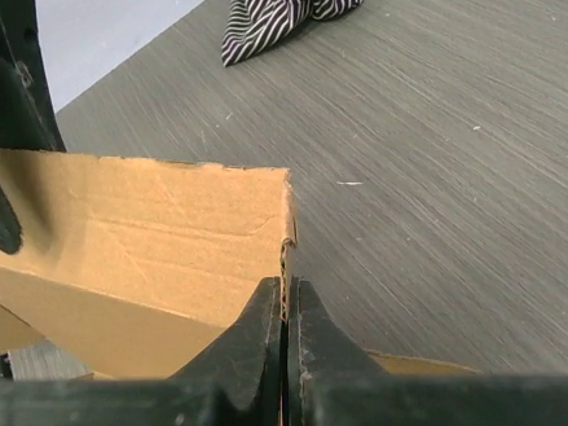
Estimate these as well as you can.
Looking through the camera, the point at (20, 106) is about 23 centimetres away.
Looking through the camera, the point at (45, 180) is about 22 centimetres away.
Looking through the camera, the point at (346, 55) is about 57 centimetres away.
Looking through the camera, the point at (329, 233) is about 45 centimetres away.
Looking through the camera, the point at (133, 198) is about 20 centimetres away.
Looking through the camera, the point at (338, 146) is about 50 centimetres away.
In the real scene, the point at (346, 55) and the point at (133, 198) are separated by 43 centimetres, point to point.
